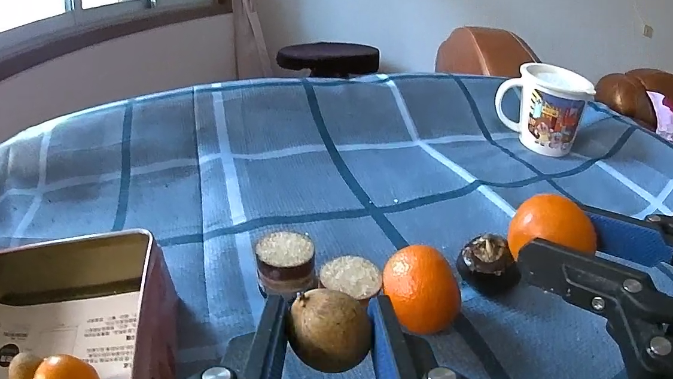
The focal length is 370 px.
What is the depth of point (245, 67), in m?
2.326
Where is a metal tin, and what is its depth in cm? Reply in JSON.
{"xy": [86, 267], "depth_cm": 19.1}
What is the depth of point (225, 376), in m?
0.078
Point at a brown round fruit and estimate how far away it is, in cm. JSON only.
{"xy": [328, 329], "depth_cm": 10.2}
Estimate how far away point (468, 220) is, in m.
0.274
